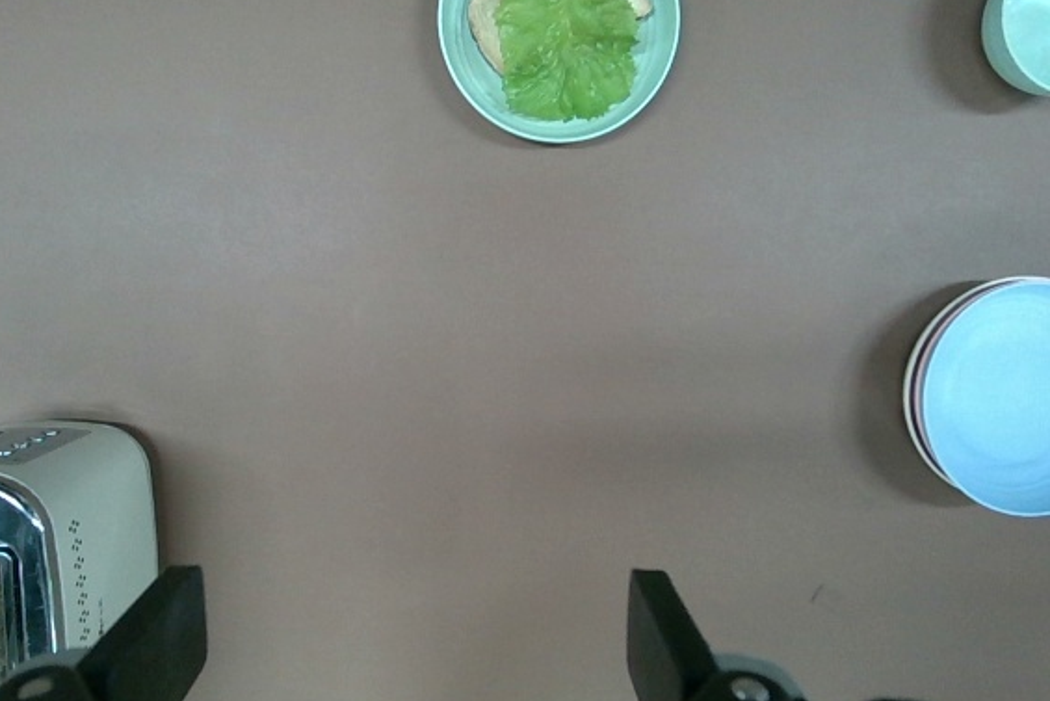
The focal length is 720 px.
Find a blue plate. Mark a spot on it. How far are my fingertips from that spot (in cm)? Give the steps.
Where the fingertips would meet: at (415, 613), depth ≈ 16.4 cm
Blue plate: at (993, 396), depth ≈ 63.2 cm
Ahead = object depth − fingertip depth = 63.2 − 16.4 = 46.8 cm
Right of the fingertips ≈ 48.2 cm
Down from the fingertips ≈ -1.3 cm
Straight-line distance = √(ahead² + right² + down²) = √(46.8² + 48.2² + (-1.3)²) = 67.2 cm
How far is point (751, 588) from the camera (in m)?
0.658
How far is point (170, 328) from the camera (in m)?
0.626
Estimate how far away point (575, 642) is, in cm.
65.9
